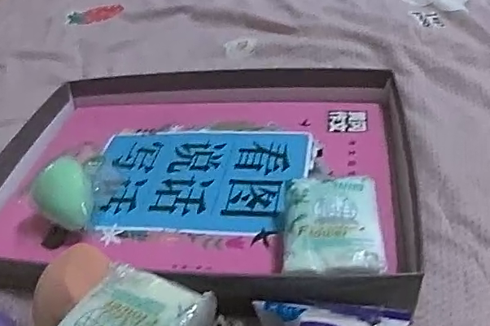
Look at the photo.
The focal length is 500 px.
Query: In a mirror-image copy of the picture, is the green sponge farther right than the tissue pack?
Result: yes
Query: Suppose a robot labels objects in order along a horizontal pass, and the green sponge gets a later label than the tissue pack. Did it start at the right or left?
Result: right
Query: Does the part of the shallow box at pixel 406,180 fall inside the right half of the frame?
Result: yes
